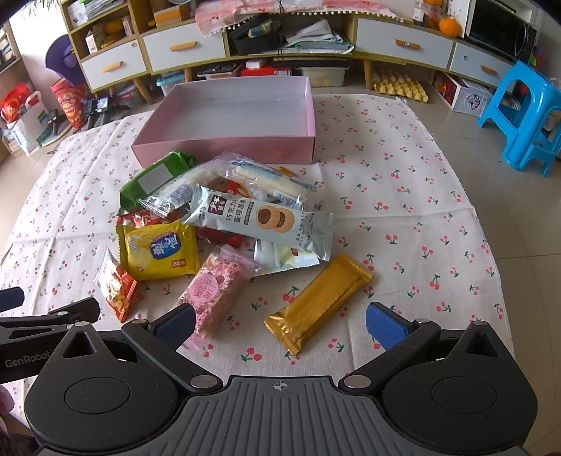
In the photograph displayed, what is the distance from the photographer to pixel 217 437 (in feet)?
0.127

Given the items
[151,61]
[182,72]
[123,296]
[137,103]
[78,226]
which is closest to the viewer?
[123,296]

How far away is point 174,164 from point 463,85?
53.59 inches

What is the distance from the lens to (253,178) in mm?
265

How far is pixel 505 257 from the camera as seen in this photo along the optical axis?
1.894ft

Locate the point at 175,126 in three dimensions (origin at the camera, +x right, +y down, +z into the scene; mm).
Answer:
(-181, -197, 391)

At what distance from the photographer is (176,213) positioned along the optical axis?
0.248 metres

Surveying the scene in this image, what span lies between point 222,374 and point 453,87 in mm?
1470

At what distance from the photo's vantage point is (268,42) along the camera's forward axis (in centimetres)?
84.0

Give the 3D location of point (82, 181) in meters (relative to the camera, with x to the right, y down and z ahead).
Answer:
(-0.339, -0.102, 0.342)

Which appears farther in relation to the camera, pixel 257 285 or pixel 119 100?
pixel 119 100

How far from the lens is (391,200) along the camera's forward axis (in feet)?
0.957

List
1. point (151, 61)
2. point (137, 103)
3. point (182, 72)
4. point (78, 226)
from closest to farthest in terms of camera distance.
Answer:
point (78, 226)
point (151, 61)
point (182, 72)
point (137, 103)

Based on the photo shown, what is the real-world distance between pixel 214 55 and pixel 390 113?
90.2 cm

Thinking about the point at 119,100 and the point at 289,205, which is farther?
the point at 119,100

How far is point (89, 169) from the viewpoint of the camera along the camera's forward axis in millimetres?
358

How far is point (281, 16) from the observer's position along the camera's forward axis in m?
0.795

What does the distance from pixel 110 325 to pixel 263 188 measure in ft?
0.713

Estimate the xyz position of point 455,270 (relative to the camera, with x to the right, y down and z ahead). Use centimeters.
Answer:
(18.7, 3.1, 23.6)

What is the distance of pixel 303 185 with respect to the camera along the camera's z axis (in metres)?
0.272

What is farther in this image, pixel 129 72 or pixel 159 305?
pixel 129 72

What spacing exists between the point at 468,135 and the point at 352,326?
45.94 inches

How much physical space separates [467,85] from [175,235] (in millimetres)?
1398
